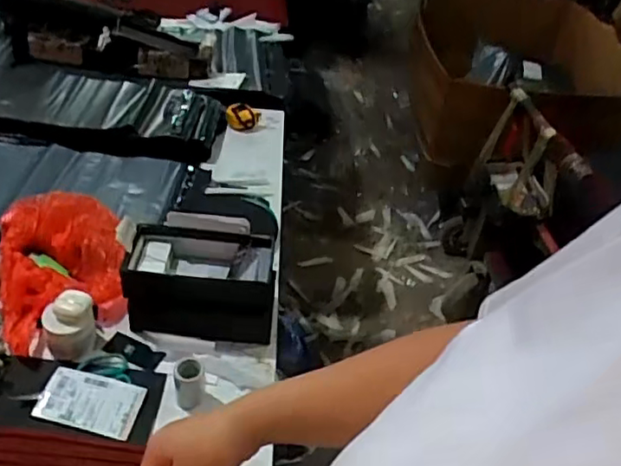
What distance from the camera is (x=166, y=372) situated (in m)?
0.869

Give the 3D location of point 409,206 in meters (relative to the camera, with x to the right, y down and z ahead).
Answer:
(0.402, -0.109, 2.484)

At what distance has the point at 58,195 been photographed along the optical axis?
96.7 cm

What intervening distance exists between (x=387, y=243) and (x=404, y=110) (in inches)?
31.26

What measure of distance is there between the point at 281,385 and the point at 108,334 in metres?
0.461

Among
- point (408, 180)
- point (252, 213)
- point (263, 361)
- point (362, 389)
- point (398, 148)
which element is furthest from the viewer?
point (398, 148)

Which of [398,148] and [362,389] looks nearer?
[362,389]

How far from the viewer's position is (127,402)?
2.612 feet

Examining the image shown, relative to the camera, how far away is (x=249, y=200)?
3.854 feet

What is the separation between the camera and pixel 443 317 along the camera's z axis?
197.2 centimetres

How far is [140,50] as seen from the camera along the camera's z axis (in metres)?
1.400

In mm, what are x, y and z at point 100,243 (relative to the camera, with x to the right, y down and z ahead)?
(-344, 18, 972)

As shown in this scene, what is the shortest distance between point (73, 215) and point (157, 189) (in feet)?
0.612

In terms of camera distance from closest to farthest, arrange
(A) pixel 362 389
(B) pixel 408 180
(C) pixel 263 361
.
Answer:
1. (A) pixel 362 389
2. (C) pixel 263 361
3. (B) pixel 408 180

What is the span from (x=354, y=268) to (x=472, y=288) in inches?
17.05

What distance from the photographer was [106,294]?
35.81 inches

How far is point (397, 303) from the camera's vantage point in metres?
2.065

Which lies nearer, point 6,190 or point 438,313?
point 6,190

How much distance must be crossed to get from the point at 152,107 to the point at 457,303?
3.721ft

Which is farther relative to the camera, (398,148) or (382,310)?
(398,148)

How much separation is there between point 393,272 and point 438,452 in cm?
195.4

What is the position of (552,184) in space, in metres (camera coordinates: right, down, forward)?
(0.588, -0.118, 1.499)

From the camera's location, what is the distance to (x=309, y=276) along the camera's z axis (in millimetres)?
2117
